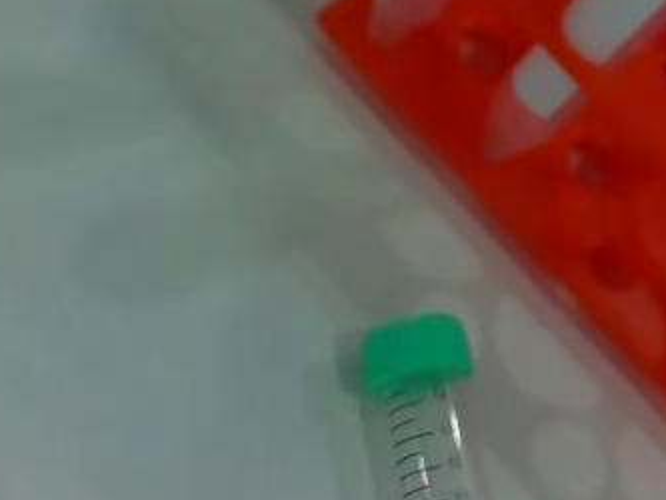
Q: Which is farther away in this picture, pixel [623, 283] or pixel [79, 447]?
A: Pixel [623, 283]
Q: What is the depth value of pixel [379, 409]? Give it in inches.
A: 9.2 inches
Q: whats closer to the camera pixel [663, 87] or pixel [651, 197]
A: Pixel [663, 87]
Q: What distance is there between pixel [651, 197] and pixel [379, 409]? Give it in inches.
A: 3.3 inches
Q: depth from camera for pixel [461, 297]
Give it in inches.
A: 10.1 inches
